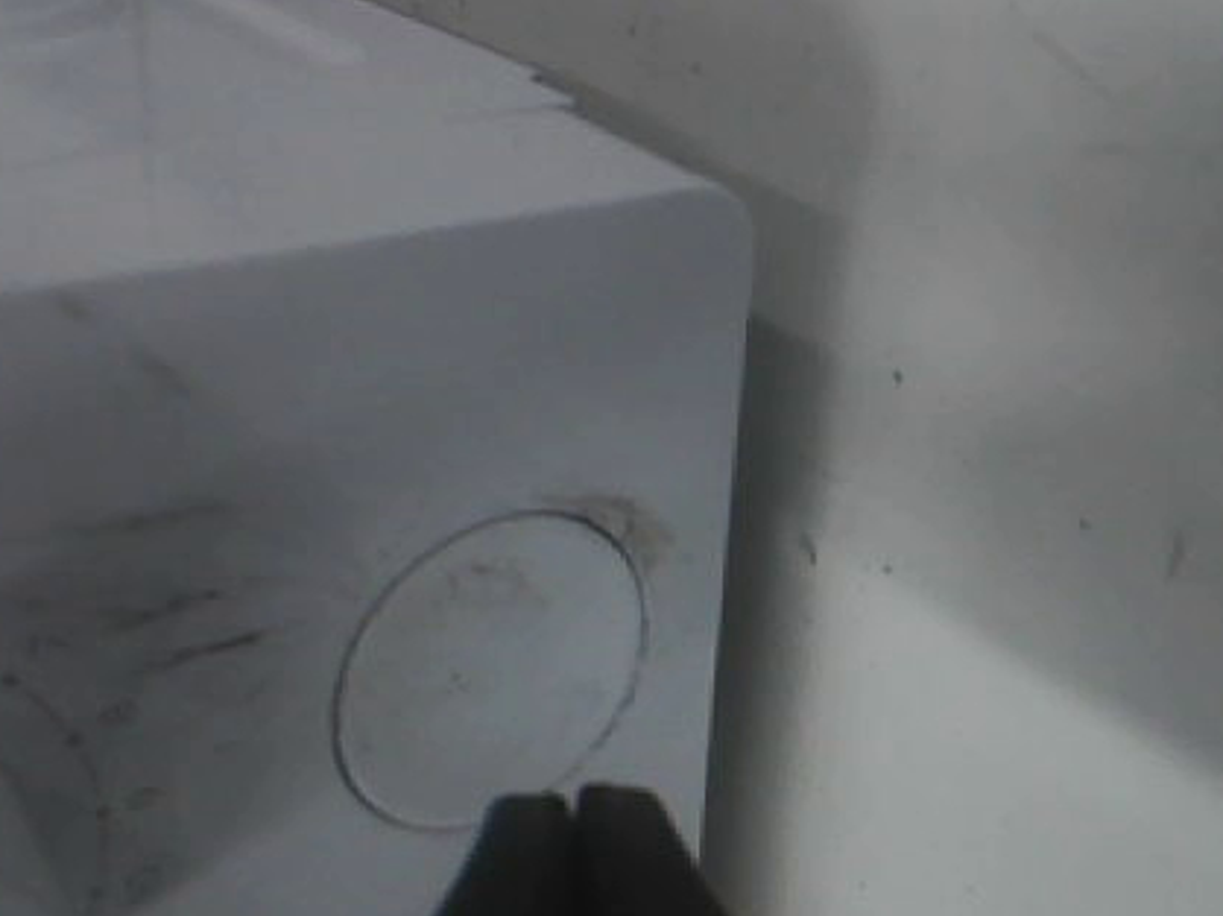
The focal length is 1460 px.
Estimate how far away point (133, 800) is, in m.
0.13
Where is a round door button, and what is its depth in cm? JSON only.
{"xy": [493, 671], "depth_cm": 14.5}
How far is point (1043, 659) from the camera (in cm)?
14.6
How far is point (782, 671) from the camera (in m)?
0.18
